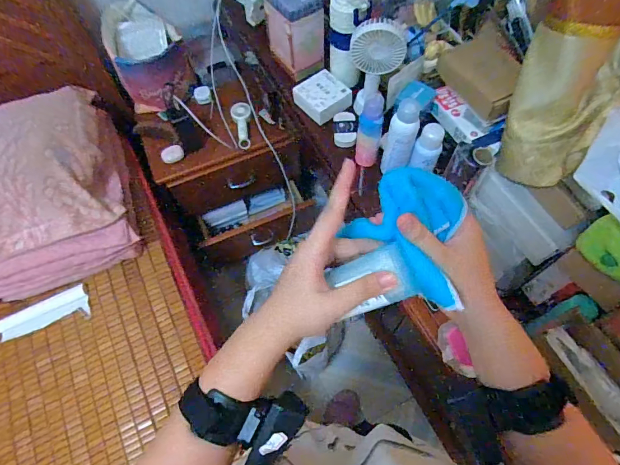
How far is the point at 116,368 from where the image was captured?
2.838 feet

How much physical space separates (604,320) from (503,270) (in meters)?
0.218

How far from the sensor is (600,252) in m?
0.569

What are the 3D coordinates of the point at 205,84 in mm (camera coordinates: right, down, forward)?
(-317, -453, 1184)

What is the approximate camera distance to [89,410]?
0.830 metres

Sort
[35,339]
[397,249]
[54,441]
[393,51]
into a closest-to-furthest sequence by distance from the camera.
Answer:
[397,249] → [393,51] → [54,441] → [35,339]

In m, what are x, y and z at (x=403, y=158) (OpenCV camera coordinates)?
(0.173, -0.136, 0.706)

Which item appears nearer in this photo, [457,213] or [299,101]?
[457,213]

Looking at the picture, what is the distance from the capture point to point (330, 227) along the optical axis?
0.304 m

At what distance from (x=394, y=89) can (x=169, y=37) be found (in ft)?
2.396

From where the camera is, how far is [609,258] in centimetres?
55.8

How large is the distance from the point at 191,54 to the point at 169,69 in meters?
0.079

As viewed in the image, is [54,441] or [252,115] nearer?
[54,441]

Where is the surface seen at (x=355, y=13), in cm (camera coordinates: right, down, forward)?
(8.5, -40.5, 71.2)

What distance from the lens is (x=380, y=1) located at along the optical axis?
0.812m

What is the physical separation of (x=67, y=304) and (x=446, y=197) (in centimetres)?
93.8

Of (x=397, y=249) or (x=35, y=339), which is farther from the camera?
(x=35, y=339)

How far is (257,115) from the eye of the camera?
3.776 feet

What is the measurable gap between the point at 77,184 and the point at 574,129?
991 millimetres

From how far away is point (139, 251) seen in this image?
0.976m

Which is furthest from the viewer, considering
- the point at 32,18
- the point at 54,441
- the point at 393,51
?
the point at 32,18

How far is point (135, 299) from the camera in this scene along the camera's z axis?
93.4cm

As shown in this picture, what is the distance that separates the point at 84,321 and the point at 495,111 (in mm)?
980
